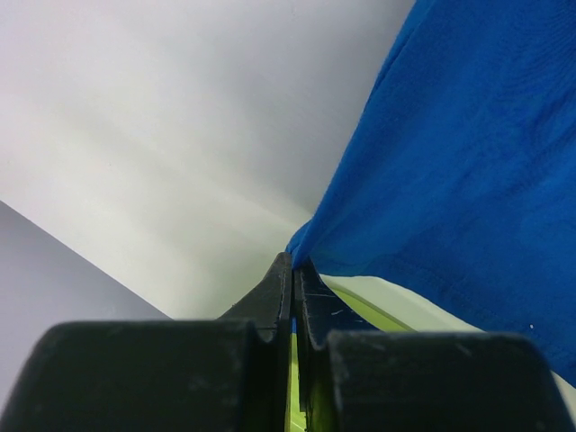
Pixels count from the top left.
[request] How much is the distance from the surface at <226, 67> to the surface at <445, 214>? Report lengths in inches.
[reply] Somewhere around 5.2 inches.
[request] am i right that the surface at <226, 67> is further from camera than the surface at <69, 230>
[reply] Nope.
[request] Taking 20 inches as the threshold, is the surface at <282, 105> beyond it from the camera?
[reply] Nope.
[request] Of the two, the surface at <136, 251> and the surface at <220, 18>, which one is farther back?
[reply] The surface at <136, 251> is farther.
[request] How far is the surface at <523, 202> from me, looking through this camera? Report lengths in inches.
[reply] Close to 6.1 inches.
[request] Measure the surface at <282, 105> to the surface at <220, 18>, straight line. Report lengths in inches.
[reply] Around 2.0 inches, point to point.
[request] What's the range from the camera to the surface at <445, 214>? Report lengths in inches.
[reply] About 6.6 inches.
